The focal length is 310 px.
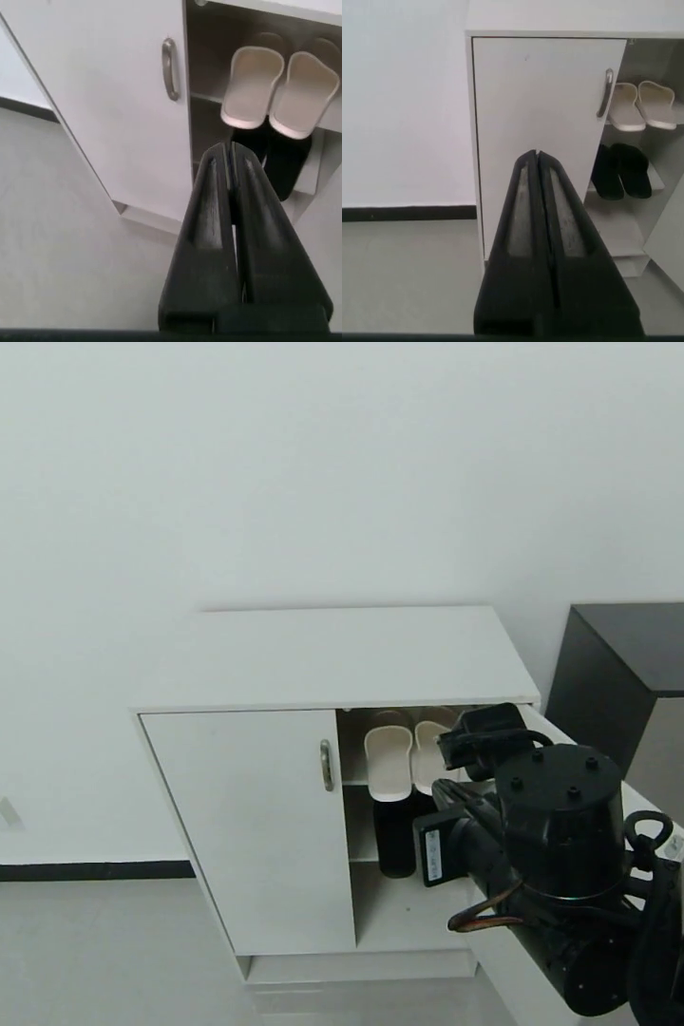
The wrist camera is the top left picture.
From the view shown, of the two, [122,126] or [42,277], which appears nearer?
[122,126]

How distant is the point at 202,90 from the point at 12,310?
2.838 ft

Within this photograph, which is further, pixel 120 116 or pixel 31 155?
pixel 31 155

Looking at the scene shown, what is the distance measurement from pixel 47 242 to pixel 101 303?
0.885 feet

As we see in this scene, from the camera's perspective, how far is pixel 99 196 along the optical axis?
3.630ft

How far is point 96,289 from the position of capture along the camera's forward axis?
95.7 centimetres

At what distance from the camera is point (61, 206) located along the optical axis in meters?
1.106

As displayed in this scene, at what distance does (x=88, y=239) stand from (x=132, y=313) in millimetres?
274

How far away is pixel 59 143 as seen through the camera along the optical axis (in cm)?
120.8

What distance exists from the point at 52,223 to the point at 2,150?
1.261 feet

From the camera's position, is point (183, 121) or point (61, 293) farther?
point (61, 293)

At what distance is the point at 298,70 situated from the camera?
555mm

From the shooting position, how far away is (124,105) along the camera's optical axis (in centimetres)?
59.4

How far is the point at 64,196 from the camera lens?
3.683 ft

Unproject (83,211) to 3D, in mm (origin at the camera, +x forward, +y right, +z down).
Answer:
(1087, -292, 136)

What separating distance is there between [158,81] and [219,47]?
205mm

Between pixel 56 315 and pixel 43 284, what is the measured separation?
10.0cm

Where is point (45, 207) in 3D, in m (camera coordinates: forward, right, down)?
(1.113, -0.424, 0.124)

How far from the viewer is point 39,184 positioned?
3.808 ft

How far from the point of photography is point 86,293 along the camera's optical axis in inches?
37.71

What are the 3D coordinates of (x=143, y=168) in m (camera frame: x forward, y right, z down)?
(0.772, -0.064, -0.006)
